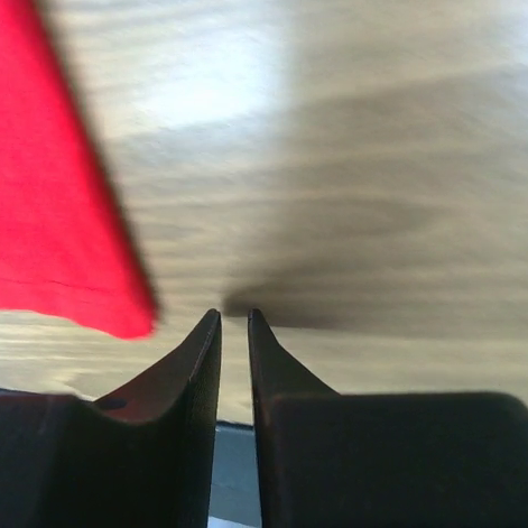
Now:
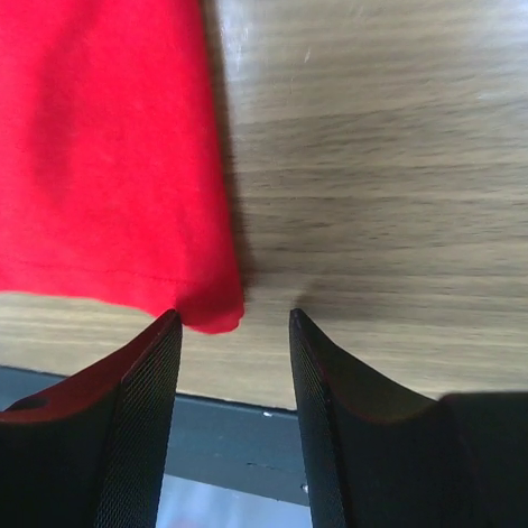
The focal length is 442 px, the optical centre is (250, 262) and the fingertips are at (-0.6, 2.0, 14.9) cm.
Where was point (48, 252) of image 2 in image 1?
out of view
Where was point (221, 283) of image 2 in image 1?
[126, 288]
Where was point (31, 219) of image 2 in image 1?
out of view
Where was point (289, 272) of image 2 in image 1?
[186, 277]
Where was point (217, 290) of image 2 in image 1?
[124, 296]
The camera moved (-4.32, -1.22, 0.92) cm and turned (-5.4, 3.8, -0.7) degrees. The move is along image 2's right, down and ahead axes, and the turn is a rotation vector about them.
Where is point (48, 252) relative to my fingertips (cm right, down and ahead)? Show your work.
Same point in image 1: out of view, so can't triangulate
Depth ≈ 15.1 cm
Right of the camera = (x - centre x) · depth / focal length = (48 - 250) · 15.1 / 442 = -6.9 cm
Down from the camera = (y - centre y) · depth / focal length = (252 - 262) · 15.1 / 442 = -0.3 cm
Offset = (right, down, depth) - fingertips = (-6.9, -0.3, 15.1) - (-0.6, 2.0, 14.9) = (-6.3, -2.3, 0.2) cm
Between the fingers? no
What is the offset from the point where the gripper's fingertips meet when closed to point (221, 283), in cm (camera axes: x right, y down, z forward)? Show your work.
Same point in image 1: (126, 288)
Lens distortion: small
Corrected for the turn = (126, 288) rotated by (5.4, -3.8, 0.7) degrees = (94, 245)
Parallax in x = 94 - 221 = -127 px
Pixels from centre = 94 - 250 = -156 px
Depth = (focal length · move right - pixels from centre · move ahead) / parallax = (442 · (-4.32) - (-156) · 0.92) / (-127) = (-1909.44 - (-143.52)) / (-127) = -1765.92 / (-127) = 13.9 cm
Right of the camera = (x - centre x) · depth / focal length = (221 - 250) · 13.9 / 442 = -0.9 cm
Down from the camera = (y - centre y) · depth / focal length = (283 - 262) · 13.9 / 442 = 0.7 cm
Offset = (right, down, depth) - fingertips = (-0.9, 0.7, 13.9) - (-0.6, 2.0, 14.9) = (-0.3, -1.3, -1.0) cm
Between the fingers? maybe
